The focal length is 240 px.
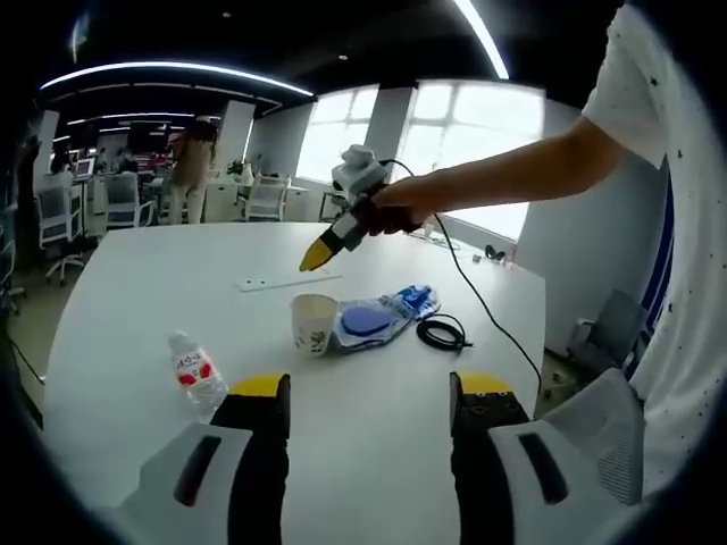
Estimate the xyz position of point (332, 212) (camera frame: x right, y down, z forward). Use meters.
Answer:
(-0.560, -0.841, 3.458)

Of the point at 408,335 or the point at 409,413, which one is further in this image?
the point at 408,335

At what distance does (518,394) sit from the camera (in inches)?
12.97

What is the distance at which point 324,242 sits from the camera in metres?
0.311

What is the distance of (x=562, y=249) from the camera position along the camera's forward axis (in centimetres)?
174.0

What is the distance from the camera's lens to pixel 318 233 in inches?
42.20

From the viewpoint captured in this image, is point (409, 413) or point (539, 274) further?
point (539, 274)

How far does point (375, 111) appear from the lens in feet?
9.860

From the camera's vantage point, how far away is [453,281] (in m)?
0.877

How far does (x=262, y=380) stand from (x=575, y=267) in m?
2.557

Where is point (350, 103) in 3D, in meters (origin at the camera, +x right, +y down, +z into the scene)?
(-0.337, -2.845, 3.392)

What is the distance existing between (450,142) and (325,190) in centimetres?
218.9

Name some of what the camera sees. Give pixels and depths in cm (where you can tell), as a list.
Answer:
- white power strip (269,283): 52.0 cm
- water bottle (195,378)
- blue-and-white packet (379,319): 47.5 cm
- coiled black cable (442,334)

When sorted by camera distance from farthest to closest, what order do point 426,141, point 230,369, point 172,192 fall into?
point 426,141 > point 172,192 > point 230,369

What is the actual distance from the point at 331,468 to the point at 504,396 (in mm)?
206

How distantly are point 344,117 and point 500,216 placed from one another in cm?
302.7

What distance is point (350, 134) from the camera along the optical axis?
344.7 cm

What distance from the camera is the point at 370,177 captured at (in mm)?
318
